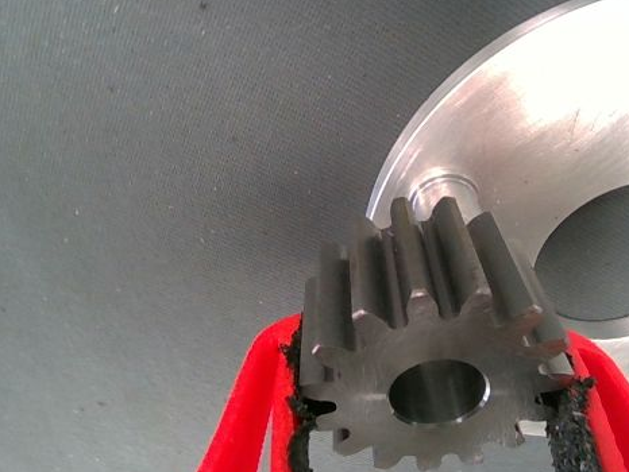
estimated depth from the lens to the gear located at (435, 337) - 7.2 cm
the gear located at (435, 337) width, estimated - 3.7 cm
